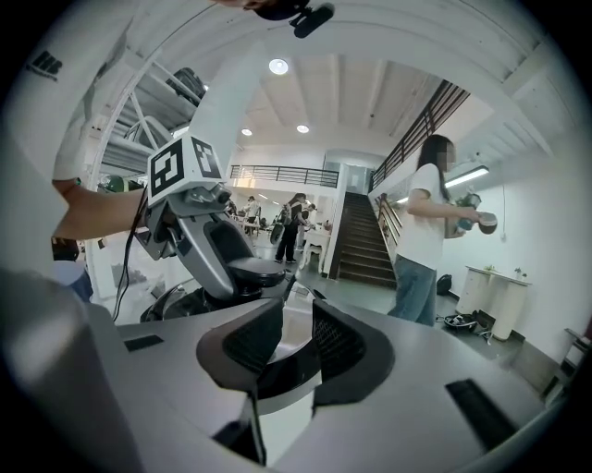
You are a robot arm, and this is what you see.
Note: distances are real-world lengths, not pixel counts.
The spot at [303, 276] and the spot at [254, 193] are 5.655 metres apart.
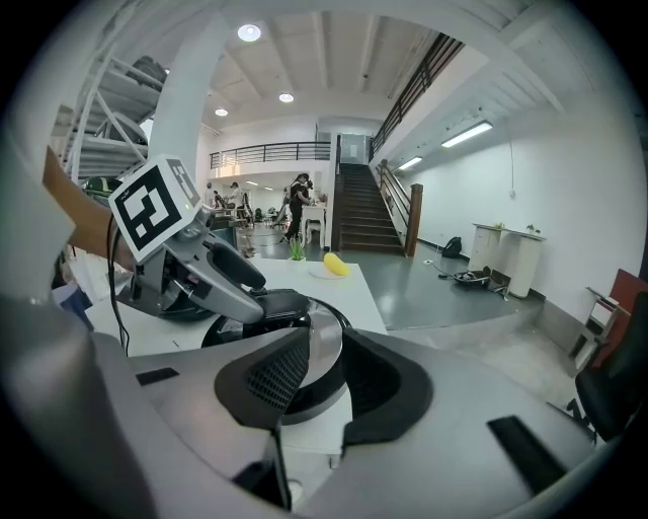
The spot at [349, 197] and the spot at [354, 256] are 2.187 metres apart.
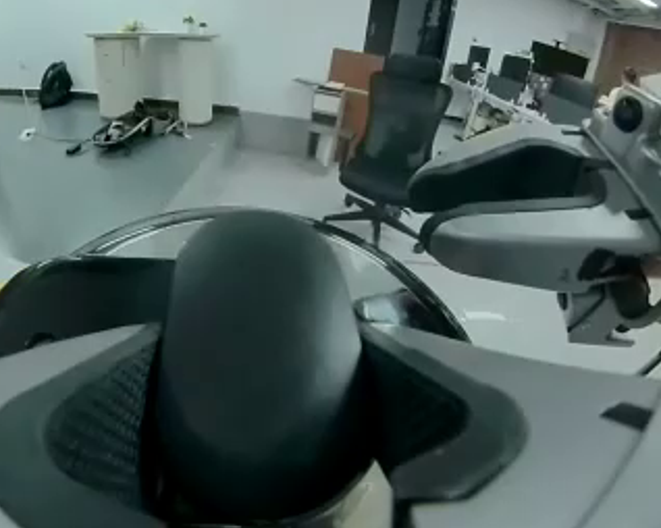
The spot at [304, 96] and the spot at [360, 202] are 1.205 metres apart.
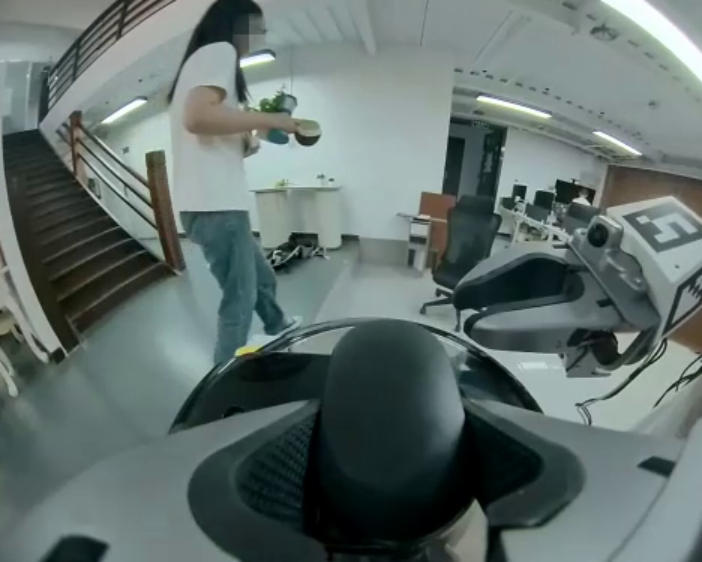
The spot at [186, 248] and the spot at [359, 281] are 2.585 metres apart.
